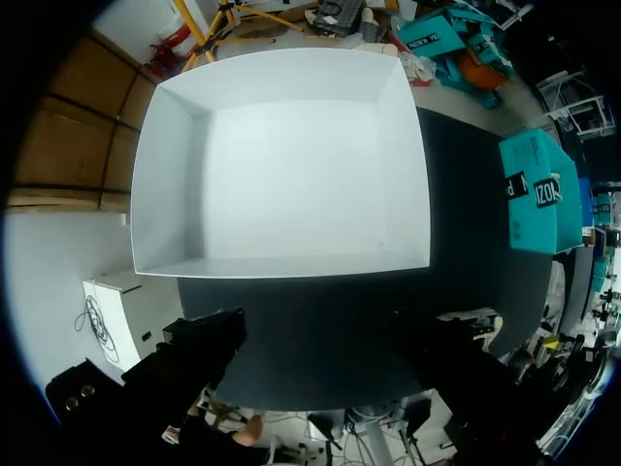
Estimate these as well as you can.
What is the depth value of the point at (281, 233) (mm)? Format: JSON
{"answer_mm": 340}
What is the depth value of the point at (205, 211) (mm)? Format: JSON
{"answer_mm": 337}
What is the depth value of the point at (345, 335) (mm)? Format: JSON
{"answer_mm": 346}
What is the depth value of the point at (345, 142) (mm)? Format: JSON
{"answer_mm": 337}
